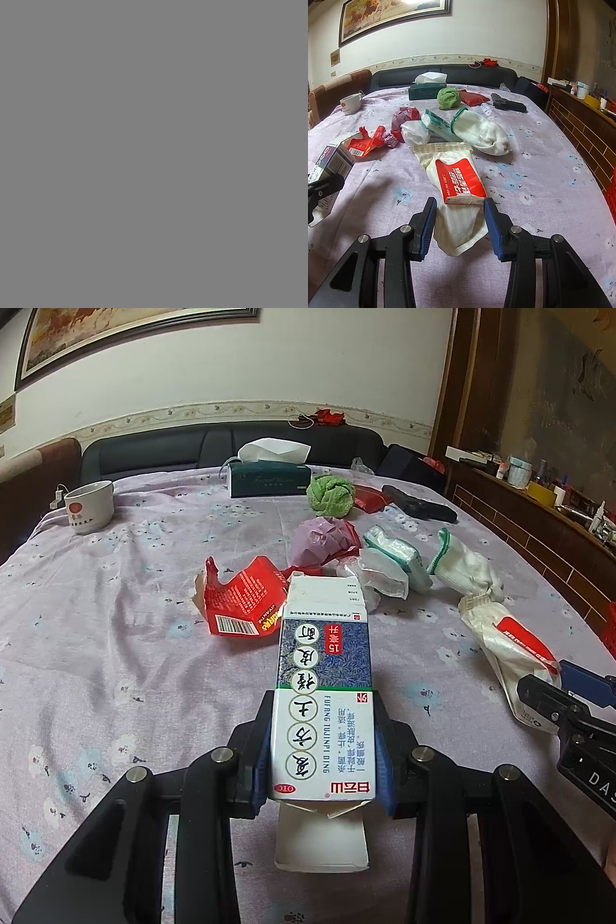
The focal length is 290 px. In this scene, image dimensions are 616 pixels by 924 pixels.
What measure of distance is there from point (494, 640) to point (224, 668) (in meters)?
0.181

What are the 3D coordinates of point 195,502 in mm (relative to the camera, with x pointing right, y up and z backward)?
(-188, 188, -435)

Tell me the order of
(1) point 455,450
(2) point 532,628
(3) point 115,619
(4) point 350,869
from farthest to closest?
(1) point 455,450 → (2) point 532,628 → (3) point 115,619 → (4) point 350,869

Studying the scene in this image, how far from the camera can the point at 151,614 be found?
0.220 meters

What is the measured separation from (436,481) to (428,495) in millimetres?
763

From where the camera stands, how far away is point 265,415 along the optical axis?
1404 mm

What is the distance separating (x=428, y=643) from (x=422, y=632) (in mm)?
13

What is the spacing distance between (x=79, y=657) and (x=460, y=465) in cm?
146.8

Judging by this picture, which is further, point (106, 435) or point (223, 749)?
point (106, 435)

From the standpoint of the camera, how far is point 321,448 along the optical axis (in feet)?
4.458

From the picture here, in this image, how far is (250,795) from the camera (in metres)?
0.063

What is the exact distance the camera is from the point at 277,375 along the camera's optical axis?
1255mm

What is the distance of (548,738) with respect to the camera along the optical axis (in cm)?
15.1

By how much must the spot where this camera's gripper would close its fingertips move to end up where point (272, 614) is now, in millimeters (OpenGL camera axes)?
(-33, 40, -82)

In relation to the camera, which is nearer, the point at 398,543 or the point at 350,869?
the point at 350,869

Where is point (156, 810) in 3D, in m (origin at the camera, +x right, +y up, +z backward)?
(-0.042, -0.052, -0.058)

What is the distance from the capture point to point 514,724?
163 mm

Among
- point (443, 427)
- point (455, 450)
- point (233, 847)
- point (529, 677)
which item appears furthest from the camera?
point (443, 427)

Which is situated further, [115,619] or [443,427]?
[443,427]

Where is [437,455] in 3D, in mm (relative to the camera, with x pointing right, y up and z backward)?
(711, 907, -1336)

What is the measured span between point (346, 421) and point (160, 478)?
1.385m

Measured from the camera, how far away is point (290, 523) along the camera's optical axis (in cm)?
39.5

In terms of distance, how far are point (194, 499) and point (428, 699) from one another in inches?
18.17

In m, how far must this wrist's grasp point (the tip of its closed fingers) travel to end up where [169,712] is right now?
0.095

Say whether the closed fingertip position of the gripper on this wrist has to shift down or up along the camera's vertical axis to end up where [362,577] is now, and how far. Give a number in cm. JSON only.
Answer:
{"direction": "up", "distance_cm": 6.9}

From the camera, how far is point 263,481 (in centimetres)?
46.7

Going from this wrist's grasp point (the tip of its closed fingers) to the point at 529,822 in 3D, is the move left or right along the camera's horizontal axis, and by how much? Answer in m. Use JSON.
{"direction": "right", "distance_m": 0.048}
